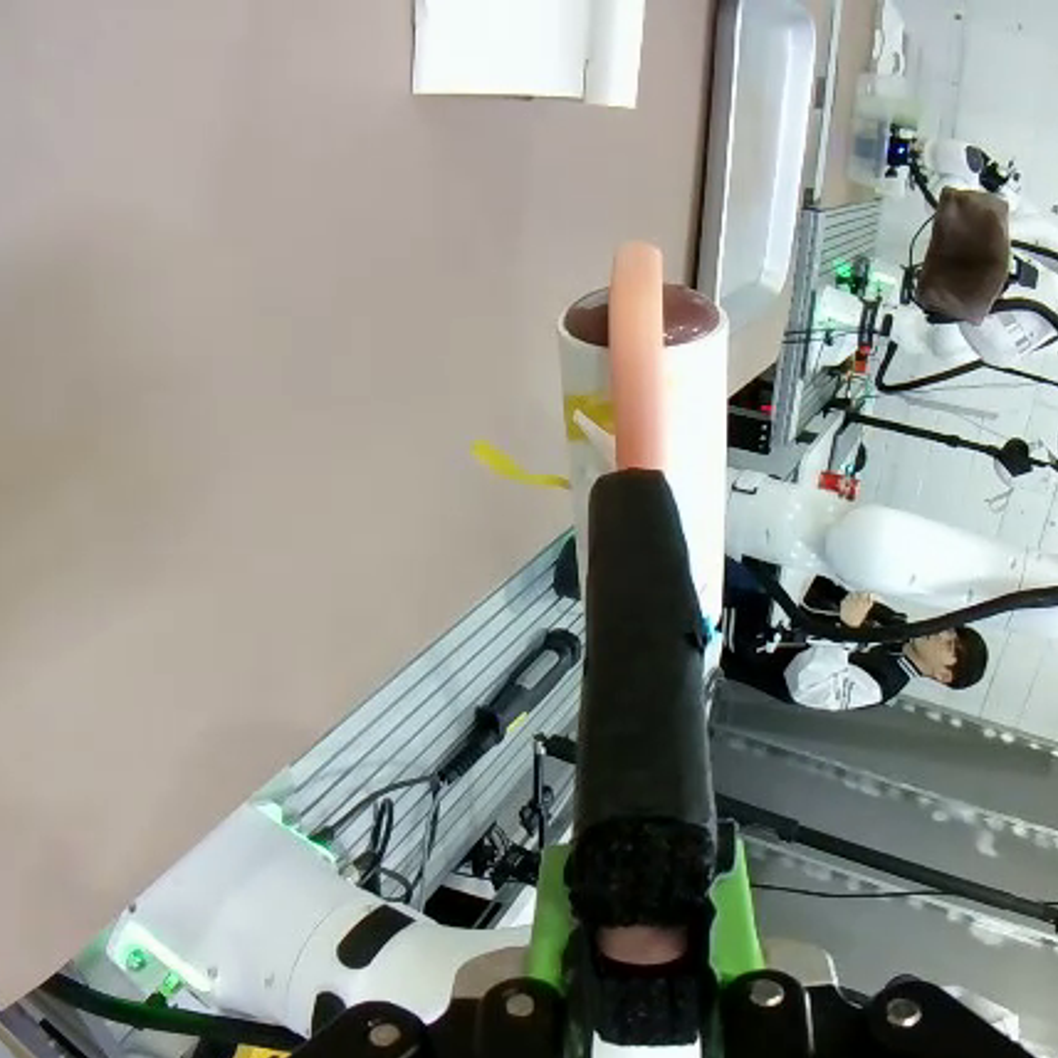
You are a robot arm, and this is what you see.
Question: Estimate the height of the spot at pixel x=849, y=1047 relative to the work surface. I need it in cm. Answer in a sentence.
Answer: Relative to the work surface, the height of the spot at pixel x=849, y=1047 is 29.6 centimetres.

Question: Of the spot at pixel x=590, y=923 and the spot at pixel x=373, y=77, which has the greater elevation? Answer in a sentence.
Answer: Of the spot at pixel x=590, y=923 and the spot at pixel x=373, y=77, the spot at pixel x=590, y=923 is higher.

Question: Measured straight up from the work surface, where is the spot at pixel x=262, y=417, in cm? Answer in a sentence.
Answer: Relative to the work surface, the height of the spot at pixel x=262, y=417 is 0.0 centimetres.

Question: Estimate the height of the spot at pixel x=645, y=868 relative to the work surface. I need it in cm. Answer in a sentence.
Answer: Relative to the work surface, the height of the spot at pixel x=645, y=868 is 26.4 centimetres.

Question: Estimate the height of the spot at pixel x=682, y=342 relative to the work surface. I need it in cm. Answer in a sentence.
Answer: Relative to the work surface, the height of the spot at pixel x=682, y=342 is 22.0 centimetres.

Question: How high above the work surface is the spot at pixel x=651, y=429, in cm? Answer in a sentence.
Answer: Measured up from the work surface, the spot at pixel x=651, y=429 is at 22.5 centimetres.

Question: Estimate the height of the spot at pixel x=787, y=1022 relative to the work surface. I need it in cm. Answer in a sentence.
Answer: The spot at pixel x=787, y=1022 is 28.8 centimetres above the work surface.

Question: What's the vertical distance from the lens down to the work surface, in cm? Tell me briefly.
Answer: The camera is 28.6 centimetres above the work surface.

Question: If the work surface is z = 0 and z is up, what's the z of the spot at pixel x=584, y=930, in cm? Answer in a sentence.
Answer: The spot at pixel x=584, y=930 is 25.9 centimetres above the work surface.

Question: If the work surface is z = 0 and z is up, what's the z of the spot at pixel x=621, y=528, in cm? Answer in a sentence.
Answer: Measured up from the work surface, the spot at pixel x=621, y=528 is at 23.2 centimetres.

